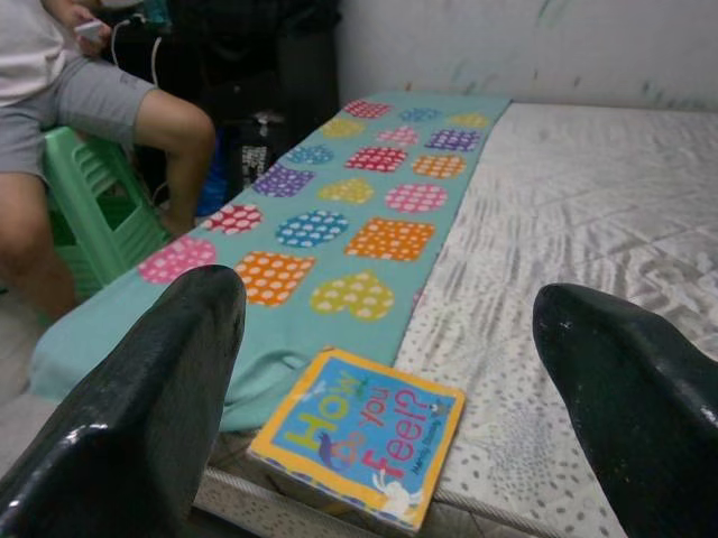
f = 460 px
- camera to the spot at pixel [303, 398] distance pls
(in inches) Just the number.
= 20.2
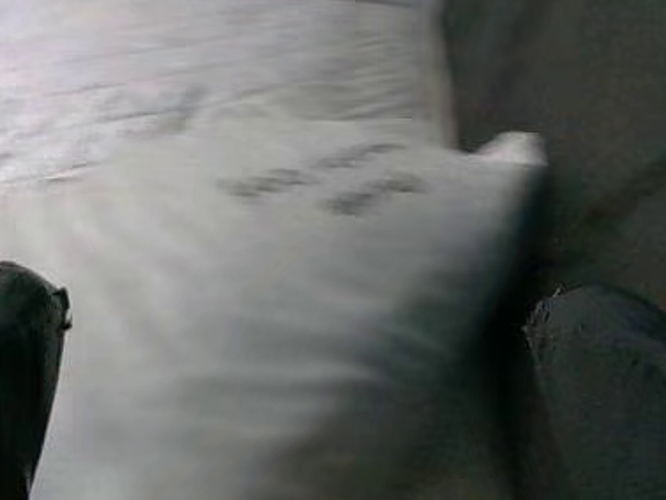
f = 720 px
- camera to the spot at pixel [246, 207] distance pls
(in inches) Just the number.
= 16.4
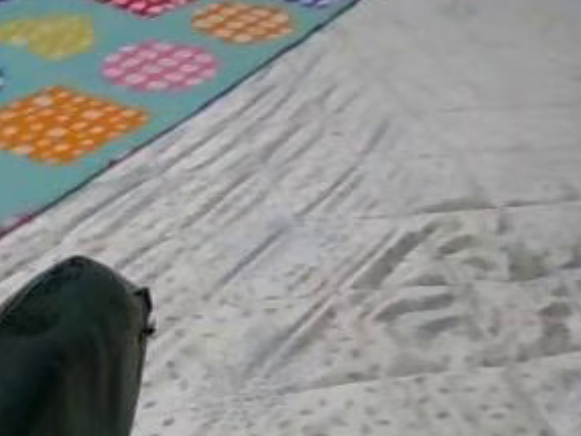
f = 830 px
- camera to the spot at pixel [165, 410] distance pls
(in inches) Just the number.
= 20.2
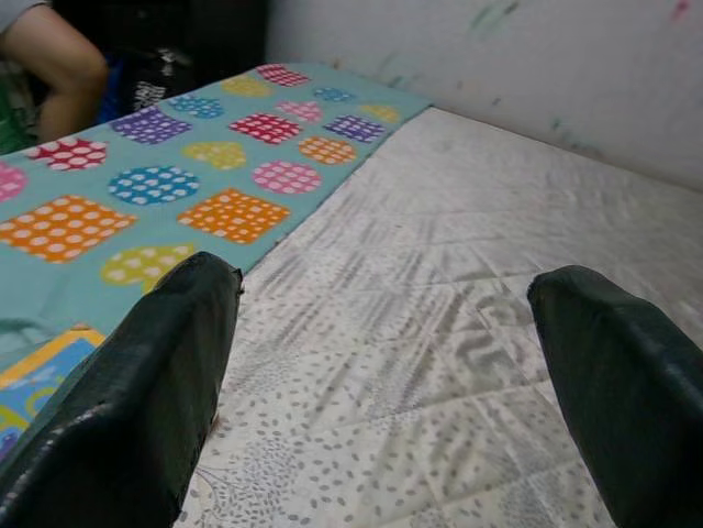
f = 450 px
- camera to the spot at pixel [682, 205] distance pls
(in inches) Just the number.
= 43.7
